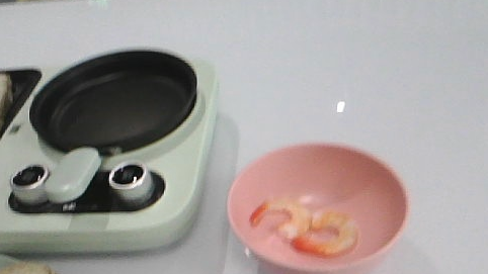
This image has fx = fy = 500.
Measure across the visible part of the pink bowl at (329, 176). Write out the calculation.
Physical size ≈ 12.8 cm
Opposite edges: (228, 194), (405, 221)
Size in the image = √((405 - 228)² + (221 - 194)²) = 179 px
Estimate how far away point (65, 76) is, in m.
0.52
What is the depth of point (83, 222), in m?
0.39
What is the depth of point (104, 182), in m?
0.41
